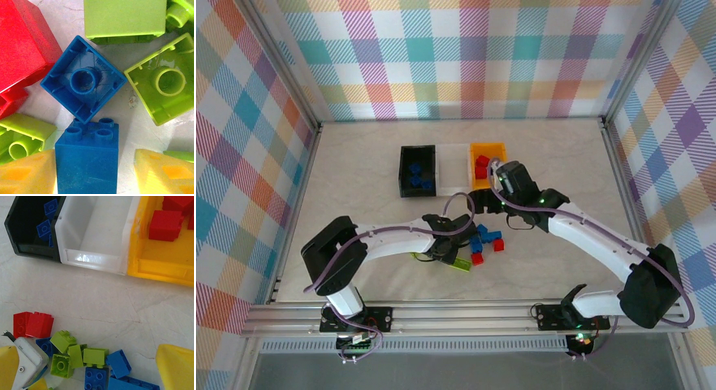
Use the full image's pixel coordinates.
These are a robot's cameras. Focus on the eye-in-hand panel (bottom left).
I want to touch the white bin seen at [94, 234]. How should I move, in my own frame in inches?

0.7in right, 1.5in up and 10.4in forward.

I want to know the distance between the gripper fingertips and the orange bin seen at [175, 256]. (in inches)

roughly 9.0in

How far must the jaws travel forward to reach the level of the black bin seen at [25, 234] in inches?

11.4in ahead.

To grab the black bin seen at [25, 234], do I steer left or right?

Going by the photo, left.

